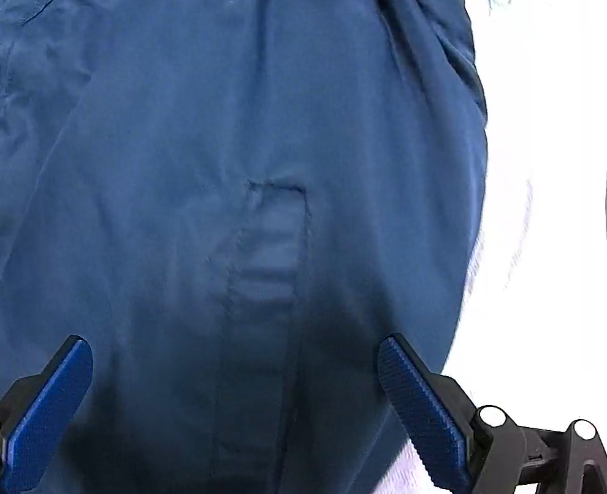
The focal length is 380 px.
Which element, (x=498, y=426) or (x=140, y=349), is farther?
(x=140, y=349)

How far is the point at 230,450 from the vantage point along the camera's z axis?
0.434ft

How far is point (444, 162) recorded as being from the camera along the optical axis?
0.507ft

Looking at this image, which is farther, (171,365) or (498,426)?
(171,365)

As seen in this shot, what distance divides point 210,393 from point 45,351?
0.246 feet

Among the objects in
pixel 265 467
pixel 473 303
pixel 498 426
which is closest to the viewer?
pixel 498 426

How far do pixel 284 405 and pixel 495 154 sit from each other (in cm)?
15.4

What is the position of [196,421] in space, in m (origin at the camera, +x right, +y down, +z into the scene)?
(-0.039, 0.069, 0.133)

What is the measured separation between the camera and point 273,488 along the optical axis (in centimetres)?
13.1

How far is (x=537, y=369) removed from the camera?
169 millimetres

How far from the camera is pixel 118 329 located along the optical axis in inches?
5.30

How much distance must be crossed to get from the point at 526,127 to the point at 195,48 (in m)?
0.177

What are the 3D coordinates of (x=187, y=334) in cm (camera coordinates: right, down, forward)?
(-4.3, 3.3, 13.6)

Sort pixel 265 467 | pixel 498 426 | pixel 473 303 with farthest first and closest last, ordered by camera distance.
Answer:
pixel 473 303 → pixel 265 467 → pixel 498 426

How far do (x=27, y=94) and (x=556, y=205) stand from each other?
290 mm

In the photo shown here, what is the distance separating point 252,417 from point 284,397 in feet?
0.048

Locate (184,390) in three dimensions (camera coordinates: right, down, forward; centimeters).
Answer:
(-4.4, 5.6, 13.4)

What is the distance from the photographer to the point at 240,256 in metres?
0.140

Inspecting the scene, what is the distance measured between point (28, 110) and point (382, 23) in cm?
19.0

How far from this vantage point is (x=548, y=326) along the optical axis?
0.169m

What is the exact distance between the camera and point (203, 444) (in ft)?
0.433

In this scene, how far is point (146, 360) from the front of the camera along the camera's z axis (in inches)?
5.27

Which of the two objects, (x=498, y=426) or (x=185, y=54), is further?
(x=185, y=54)
